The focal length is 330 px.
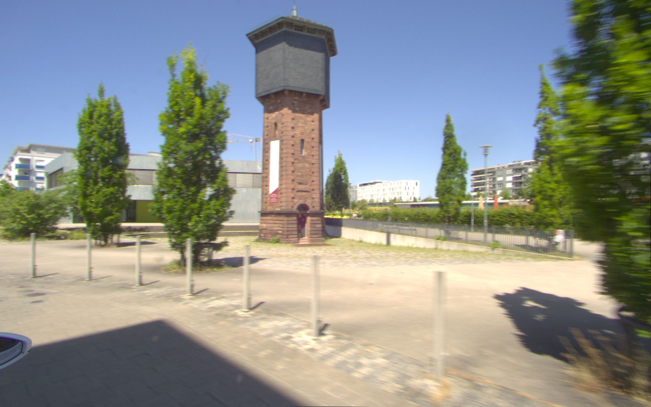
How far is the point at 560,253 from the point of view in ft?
42.1

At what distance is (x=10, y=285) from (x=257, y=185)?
132 ft

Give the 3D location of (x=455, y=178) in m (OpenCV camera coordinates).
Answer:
(7.58, -1.74, 19.43)

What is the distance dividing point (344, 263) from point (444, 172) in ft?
38.2

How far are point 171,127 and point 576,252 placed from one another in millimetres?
15673

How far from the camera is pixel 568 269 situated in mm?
9584

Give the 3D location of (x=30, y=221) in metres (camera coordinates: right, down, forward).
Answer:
(-16.11, 0.62, 18.14)

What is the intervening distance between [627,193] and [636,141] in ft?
3.08

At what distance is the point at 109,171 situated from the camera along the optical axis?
1427 cm

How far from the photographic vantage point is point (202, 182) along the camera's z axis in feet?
28.7

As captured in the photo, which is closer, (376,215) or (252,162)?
(252,162)

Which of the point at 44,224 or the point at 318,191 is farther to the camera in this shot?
the point at 318,191

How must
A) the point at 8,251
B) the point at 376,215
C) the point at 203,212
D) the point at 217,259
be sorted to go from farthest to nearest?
the point at 376,215
the point at 8,251
the point at 217,259
the point at 203,212

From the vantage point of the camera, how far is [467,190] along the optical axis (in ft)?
63.0

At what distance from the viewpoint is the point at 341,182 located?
38.5m

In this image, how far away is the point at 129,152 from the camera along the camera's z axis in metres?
15.3

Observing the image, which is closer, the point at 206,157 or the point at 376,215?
the point at 206,157

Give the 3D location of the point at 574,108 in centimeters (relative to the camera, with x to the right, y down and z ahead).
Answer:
(222, -87, 297)

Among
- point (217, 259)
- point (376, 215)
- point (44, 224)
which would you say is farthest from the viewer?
point (376, 215)

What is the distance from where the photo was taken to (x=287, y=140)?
90.6 feet

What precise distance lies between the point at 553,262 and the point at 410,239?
414 inches

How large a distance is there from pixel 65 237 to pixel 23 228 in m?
2.03

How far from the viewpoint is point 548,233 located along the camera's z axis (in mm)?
12607
